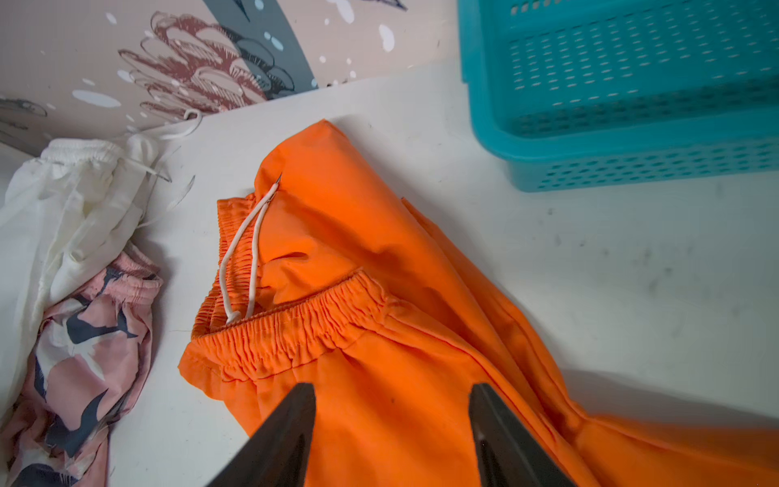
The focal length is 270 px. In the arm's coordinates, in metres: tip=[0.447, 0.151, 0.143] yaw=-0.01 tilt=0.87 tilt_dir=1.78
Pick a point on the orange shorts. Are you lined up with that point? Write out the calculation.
Orange shorts: at (378, 219)
Going straight down, the gripper lands at: (428, 379)
Offset right in the image ≈ -0.035 m
Offset up in the image ≈ 0.114 m
Image right, in the arm's axes = (cos(yaw), sin(yaw)) = (cos(-0.01), sin(-0.01)) = (1.000, -0.010)
Image up, in the arm's axes = (-sin(yaw), cos(yaw)) = (0.010, 1.000)
Move = offset right × image right + offset up × image up = -0.035 × (1.000, -0.010) + 0.114 × (0.010, 1.000) = (-0.034, 0.114) m
New position = tip + move = (0.447, 0.151) + (-0.034, 0.114) = (0.413, 0.265) m
Distance to move = √((-0.034)² + 0.114²) = 0.119 m
Lined up (within 0.02 m)? 0.119 ≥ 0.02, so no
